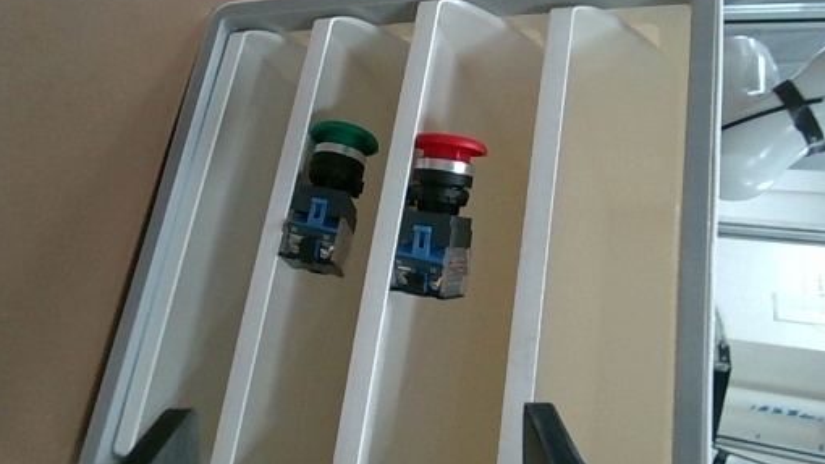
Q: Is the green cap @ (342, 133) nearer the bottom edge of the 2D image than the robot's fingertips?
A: no
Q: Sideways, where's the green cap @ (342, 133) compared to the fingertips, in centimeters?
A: 2.2 centimeters to the left
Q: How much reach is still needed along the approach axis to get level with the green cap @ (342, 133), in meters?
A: about 0.176 meters
